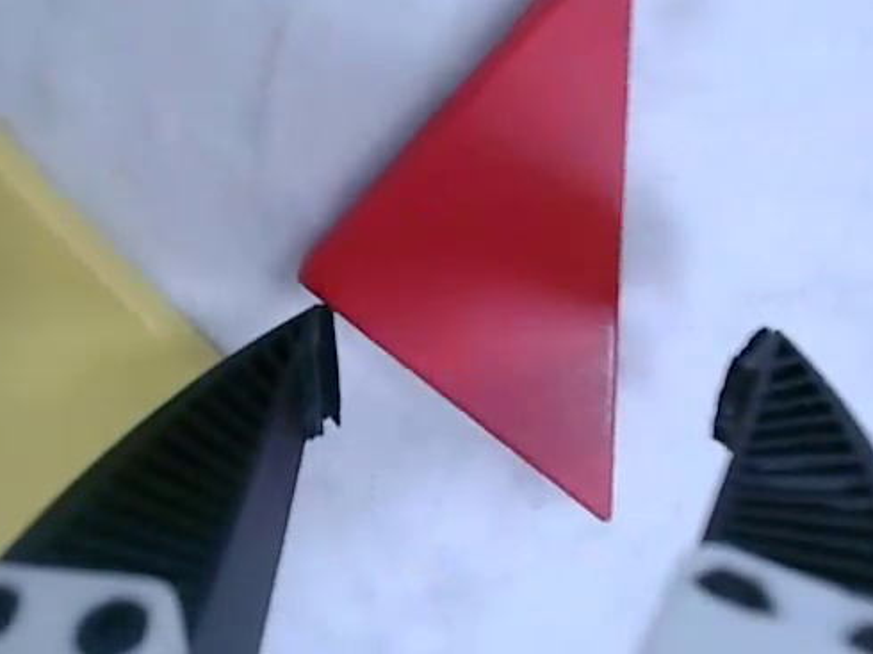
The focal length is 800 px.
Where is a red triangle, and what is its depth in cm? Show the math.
Location: (474, 261)
Opposite edges: (354, 208), (621, 218)
Apparent span = √((621 - 354)² + (218 - 208)²) = 267 px
Actual span ≈ 3.9 cm
Depth = focal length · actual span / apparent span = 800 · 3.9 / 267 = 11.7 cm
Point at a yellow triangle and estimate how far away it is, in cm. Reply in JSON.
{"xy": [75, 350], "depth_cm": 12.7}
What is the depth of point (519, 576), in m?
0.146
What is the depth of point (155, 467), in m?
0.094
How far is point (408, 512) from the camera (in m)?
0.142
